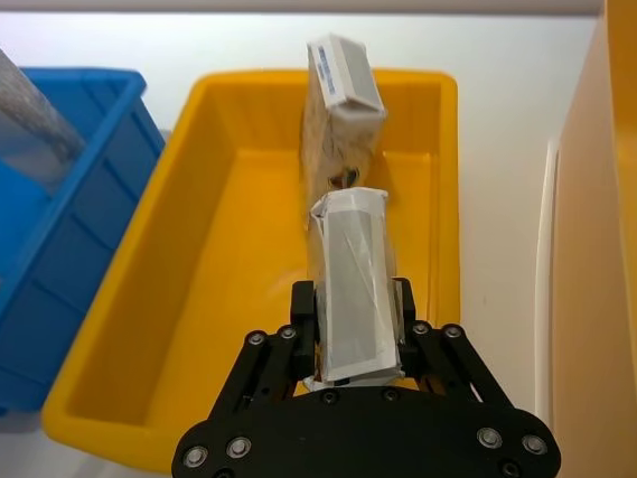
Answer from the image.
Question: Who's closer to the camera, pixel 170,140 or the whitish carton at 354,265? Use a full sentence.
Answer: From the camera's viewpoint, the closer of pixel 170,140 and the whitish carton at 354,265 is the whitish carton at 354,265.

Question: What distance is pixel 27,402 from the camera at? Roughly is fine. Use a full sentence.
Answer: In camera coordinates, pixel 27,402 has a depth of 10 in.

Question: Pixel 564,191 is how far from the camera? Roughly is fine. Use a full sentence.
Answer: The photo places pixel 564,191 at a depth of 10 in.

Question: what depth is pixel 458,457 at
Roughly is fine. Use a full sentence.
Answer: The estimated depth of pixel 458,457 from the camera is 4 in.

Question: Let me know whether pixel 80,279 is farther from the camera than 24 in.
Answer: No.

